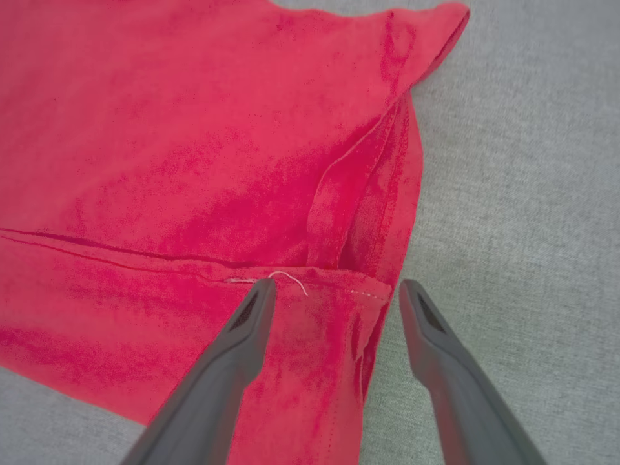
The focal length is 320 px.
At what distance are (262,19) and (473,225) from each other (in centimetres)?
15.9

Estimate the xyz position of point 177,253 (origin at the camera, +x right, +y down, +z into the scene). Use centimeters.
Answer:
(-6.5, 1.0, 16.0)

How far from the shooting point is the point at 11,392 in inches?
6.78

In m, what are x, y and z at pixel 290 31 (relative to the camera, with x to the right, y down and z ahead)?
(-0.011, -0.110, 0.173)

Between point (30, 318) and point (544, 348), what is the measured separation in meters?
0.251

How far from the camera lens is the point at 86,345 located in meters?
0.159

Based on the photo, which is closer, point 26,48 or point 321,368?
point 321,368

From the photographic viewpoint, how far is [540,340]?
14.1 centimetres

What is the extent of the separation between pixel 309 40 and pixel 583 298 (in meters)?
0.191

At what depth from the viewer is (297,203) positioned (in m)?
0.155

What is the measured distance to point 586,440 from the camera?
133 mm

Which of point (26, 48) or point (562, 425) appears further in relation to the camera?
point (26, 48)

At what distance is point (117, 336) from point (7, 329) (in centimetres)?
6.1

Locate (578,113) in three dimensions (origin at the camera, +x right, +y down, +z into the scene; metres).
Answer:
(0.147, -0.066, 0.162)

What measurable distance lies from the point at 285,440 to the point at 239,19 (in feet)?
0.713

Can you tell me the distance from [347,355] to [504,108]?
0.501 feet

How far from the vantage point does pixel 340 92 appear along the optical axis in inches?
6.13

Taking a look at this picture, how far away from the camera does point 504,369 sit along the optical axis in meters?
0.140

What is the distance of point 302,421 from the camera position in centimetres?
14.0

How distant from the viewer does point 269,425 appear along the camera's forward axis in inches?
5.61
